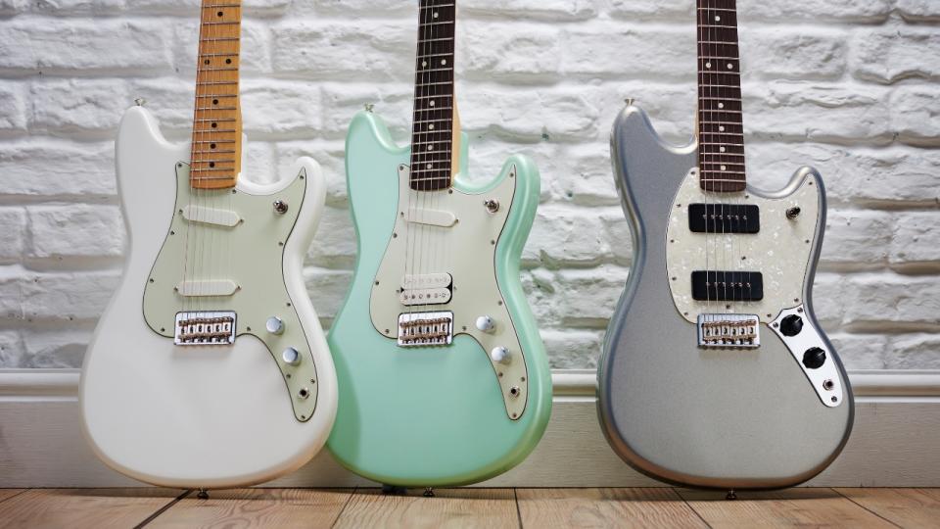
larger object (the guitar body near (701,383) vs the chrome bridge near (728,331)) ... the guitar body
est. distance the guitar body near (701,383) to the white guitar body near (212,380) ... 2 ft
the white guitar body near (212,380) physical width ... 1 ft
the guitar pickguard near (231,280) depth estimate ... 4 ft
